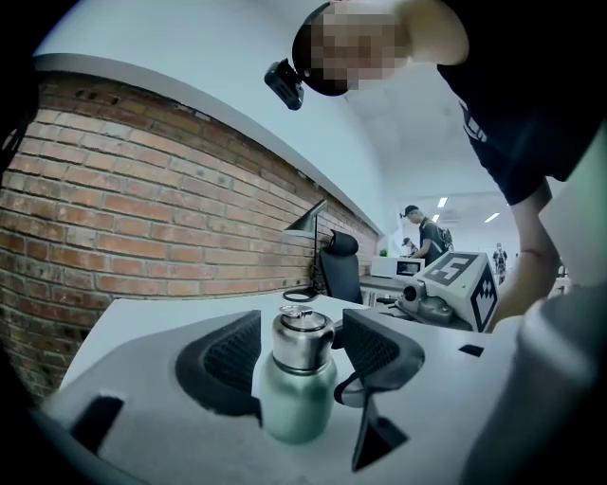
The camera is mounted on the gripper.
which farther the point at (291, 229) or the point at (379, 199) = point at (379, 199)
farther object (the point at (394, 224) | the point at (342, 135)) = point at (394, 224)
depth to the point at (366, 246) (m) = 1.939
the point at (191, 296) z-depth (m) = 0.401
the point at (259, 122) depth from viewpoint (m) = 0.457
